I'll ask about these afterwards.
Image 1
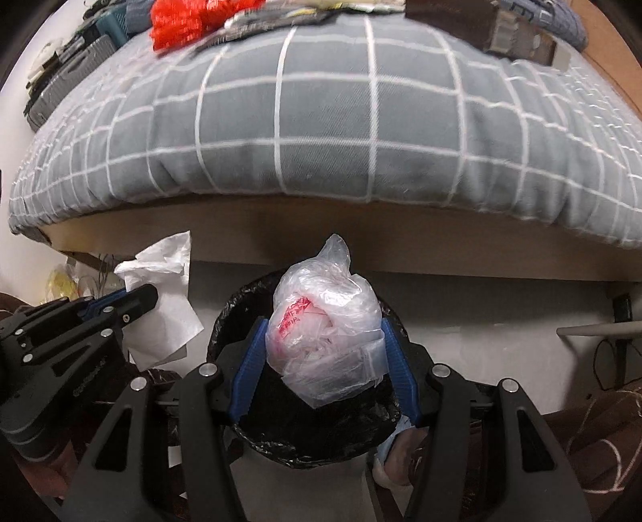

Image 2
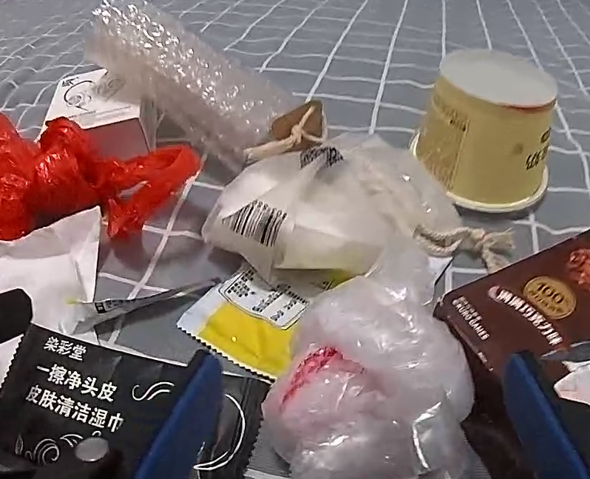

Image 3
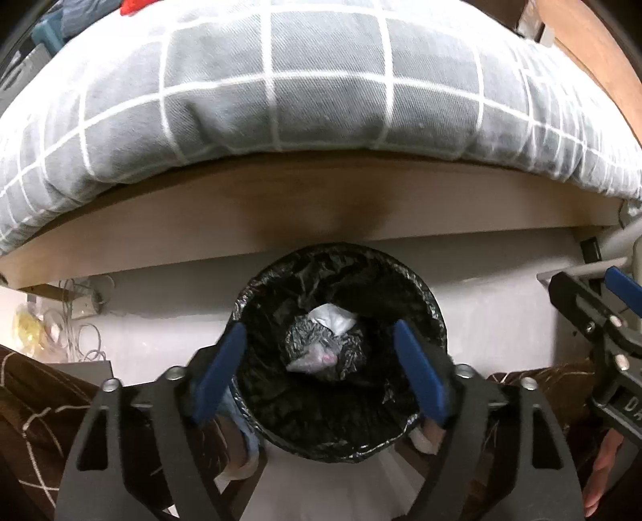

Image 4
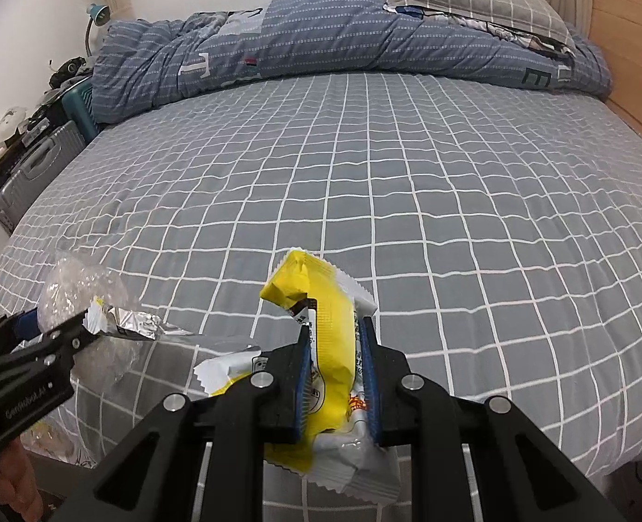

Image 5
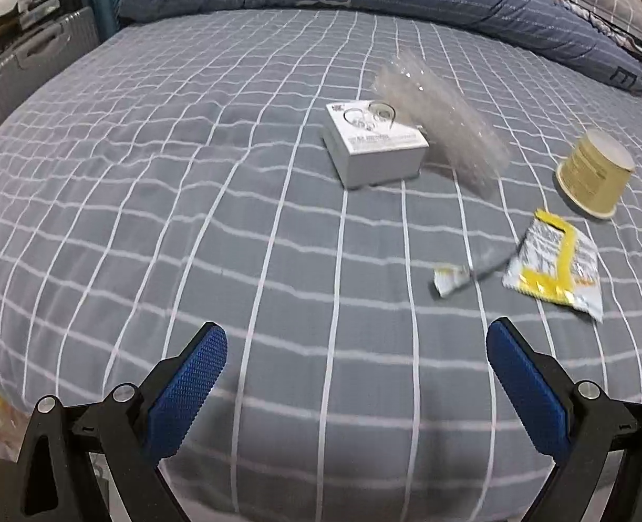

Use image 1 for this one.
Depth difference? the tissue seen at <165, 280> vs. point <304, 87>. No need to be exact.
4 cm.
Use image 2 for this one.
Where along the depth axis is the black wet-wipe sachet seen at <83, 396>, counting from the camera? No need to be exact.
The depth is 16 cm.
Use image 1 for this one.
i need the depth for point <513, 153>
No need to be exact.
10 cm from the camera.
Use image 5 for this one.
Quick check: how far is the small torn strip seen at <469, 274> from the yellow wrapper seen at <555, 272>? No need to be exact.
roughly 8 cm
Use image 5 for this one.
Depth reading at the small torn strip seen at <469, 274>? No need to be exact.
Its depth is about 21 cm.
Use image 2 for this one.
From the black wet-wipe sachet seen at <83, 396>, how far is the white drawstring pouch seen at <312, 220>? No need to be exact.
It comes to 12 cm.
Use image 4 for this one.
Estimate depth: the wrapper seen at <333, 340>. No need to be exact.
It's about 10 cm away.
